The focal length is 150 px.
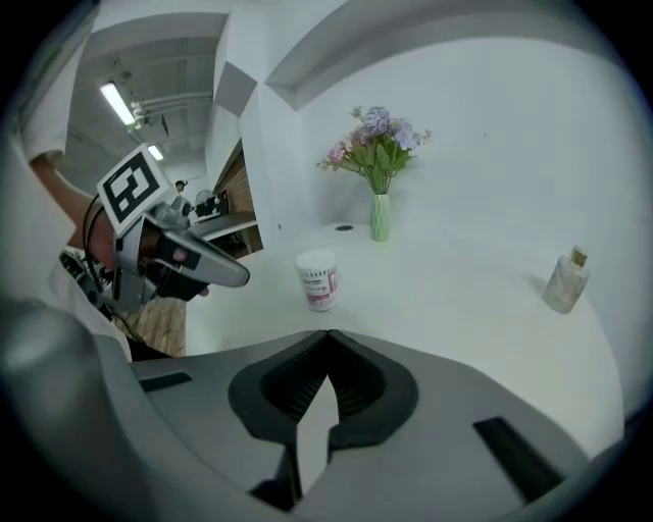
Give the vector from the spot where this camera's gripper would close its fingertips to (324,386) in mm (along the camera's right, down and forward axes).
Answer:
(4, 80, 25)

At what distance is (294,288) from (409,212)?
40.5cm

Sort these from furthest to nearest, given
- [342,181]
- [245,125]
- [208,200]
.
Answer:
[208,200] > [245,125] > [342,181]

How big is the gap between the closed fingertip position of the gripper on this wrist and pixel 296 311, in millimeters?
129

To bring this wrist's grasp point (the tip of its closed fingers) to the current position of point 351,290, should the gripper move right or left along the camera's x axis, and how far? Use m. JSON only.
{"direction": "right", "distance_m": 0.046}

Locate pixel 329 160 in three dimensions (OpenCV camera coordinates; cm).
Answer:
(0.2, -23.6, 33.8)

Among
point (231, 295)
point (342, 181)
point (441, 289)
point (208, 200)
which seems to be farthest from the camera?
point (208, 200)

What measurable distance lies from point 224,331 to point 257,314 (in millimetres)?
56

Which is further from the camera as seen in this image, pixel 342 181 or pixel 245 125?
pixel 245 125

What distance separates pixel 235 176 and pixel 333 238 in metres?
2.261

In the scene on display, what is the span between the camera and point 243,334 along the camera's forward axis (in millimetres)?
188

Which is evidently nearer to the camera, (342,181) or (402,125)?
(402,125)

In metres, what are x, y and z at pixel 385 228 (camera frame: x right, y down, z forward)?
(0.148, -0.075, 0.384)

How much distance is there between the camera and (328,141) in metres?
0.555

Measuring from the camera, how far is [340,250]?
397 millimetres

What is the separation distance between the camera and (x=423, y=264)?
11.27 inches

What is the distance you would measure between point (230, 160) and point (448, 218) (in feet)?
7.147

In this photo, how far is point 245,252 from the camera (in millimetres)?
2529

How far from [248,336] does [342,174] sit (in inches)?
24.16

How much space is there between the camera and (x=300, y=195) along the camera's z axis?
2.550ft

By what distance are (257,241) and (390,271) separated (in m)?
2.170

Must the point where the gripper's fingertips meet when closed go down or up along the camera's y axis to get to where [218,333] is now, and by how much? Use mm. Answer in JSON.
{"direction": "down", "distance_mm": 60}

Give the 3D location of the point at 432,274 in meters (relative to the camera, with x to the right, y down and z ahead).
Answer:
(0.192, 0.031, 0.254)

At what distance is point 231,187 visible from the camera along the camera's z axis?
7.470ft

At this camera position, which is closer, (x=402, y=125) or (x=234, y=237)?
(x=402, y=125)

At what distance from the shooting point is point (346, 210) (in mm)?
630

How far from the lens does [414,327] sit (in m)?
0.170
